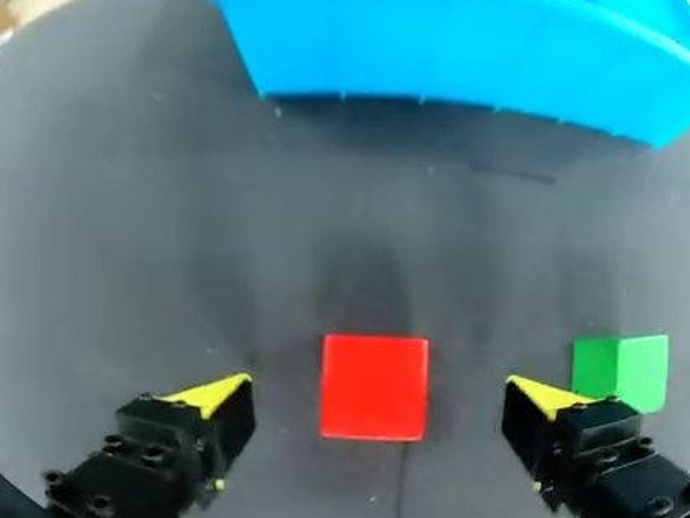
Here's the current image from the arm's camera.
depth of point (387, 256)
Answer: approx. 12.7 centimetres
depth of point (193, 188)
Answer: approx. 13.4 centimetres
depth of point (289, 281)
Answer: approx. 12.7 centimetres
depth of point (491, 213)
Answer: approx. 12.9 centimetres
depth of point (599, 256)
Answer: approx. 12.4 centimetres
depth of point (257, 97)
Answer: approx. 14.3 centimetres
